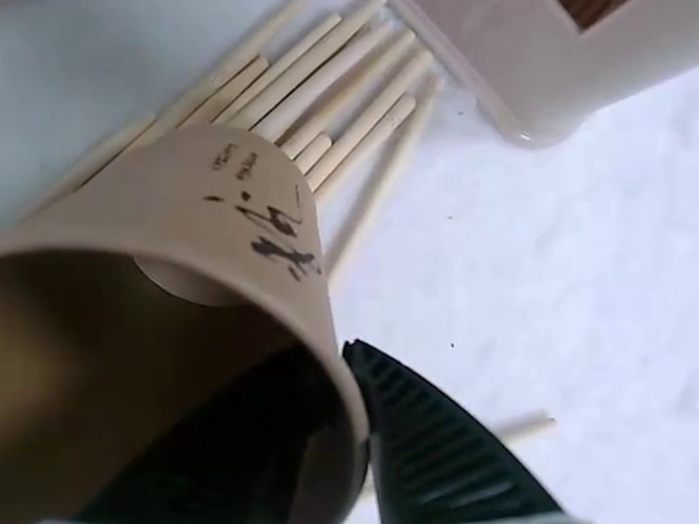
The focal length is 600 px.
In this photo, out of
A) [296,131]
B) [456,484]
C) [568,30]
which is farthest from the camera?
[296,131]

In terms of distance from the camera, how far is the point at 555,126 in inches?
7.37

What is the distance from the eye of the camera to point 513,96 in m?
0.18

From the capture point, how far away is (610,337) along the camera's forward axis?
0.661ft

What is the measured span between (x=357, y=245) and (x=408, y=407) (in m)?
0.09

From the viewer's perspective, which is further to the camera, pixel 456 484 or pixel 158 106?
pixel 158 106

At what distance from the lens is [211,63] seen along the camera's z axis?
0.18 metres

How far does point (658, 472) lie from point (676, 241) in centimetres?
8.0

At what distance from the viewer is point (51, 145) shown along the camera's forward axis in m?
0.17

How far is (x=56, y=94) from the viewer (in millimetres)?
175

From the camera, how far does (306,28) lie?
187 mm

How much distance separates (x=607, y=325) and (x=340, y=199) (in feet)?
0.33

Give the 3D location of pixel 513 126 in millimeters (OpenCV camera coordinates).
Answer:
(53, -44, 195)

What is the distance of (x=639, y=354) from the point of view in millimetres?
203

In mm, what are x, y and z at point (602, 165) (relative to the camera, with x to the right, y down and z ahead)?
(86, -33, 203)

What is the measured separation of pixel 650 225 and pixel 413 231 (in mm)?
85

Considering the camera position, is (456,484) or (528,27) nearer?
(456,484)

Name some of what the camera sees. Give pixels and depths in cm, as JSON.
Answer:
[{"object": "wooden chopsticks", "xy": [333, 80], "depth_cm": 18.6}, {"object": "basket", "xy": [520, 54], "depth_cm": 16.7}]
